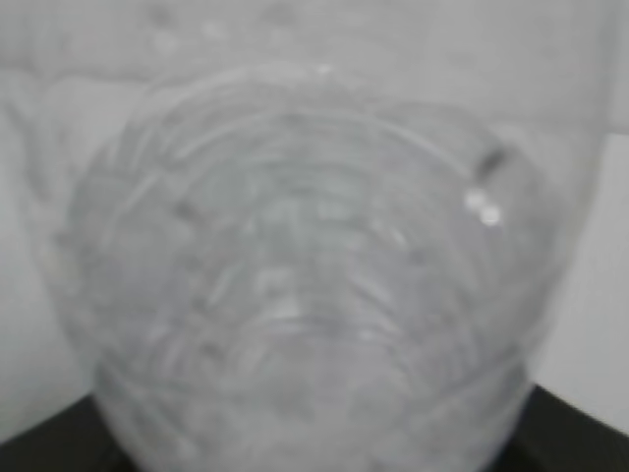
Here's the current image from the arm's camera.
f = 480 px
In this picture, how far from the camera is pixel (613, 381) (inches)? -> The depth is 10.3 in.
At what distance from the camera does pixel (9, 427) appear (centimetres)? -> 24.5 cm, roughly.
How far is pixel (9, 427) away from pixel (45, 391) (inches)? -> About 0.9 in apart.
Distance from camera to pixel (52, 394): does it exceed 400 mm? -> no
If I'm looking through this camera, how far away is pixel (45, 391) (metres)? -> Roughly 0.258 m from the viewpoint.
